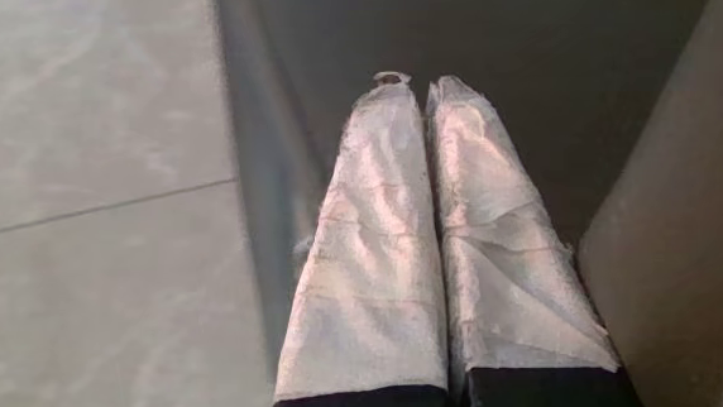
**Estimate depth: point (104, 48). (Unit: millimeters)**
1149 mm

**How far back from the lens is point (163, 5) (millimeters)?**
1216 mm

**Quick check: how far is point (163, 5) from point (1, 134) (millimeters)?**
319 mm

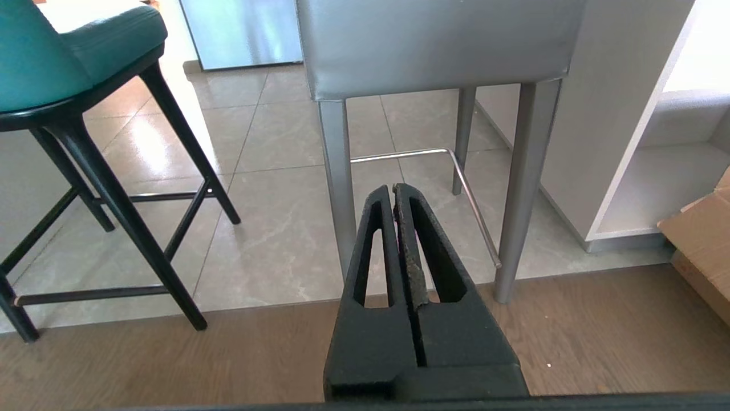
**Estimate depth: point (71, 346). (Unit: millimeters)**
833 mm

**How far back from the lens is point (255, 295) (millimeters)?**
915 mm

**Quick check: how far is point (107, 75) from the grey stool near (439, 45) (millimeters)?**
529 mm

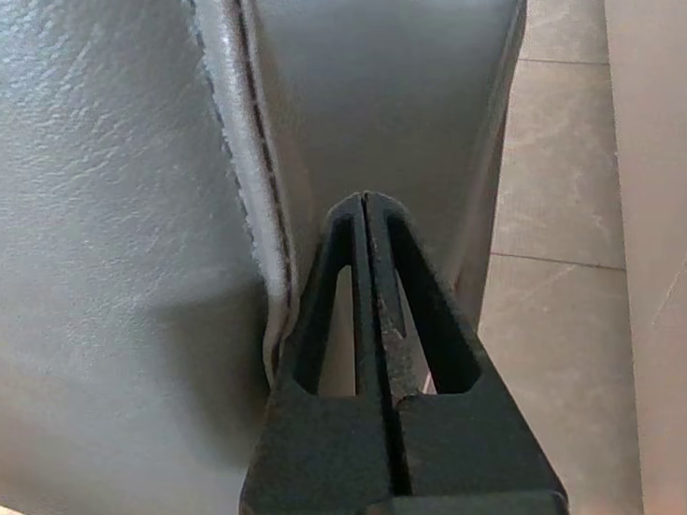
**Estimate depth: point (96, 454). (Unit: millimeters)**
149 mm

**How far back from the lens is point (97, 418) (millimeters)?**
133 mm

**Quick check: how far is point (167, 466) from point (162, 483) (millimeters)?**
11 mm

